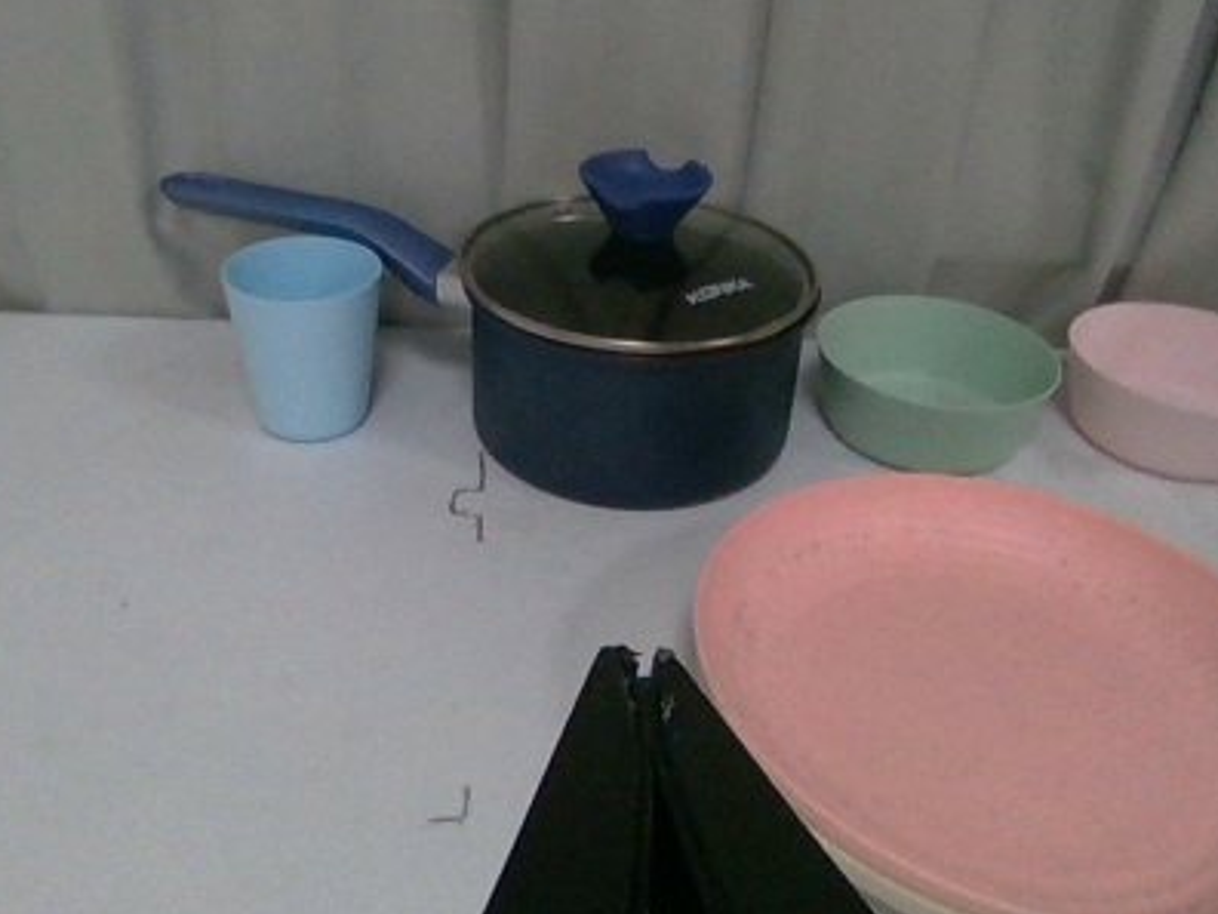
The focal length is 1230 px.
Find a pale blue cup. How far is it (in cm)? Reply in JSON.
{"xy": [306, 287], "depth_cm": 61.8}
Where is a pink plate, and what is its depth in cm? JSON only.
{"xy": [1044, 727], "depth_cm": 44.0}
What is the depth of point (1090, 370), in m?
0.599
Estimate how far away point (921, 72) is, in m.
0.599
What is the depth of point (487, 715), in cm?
45.1
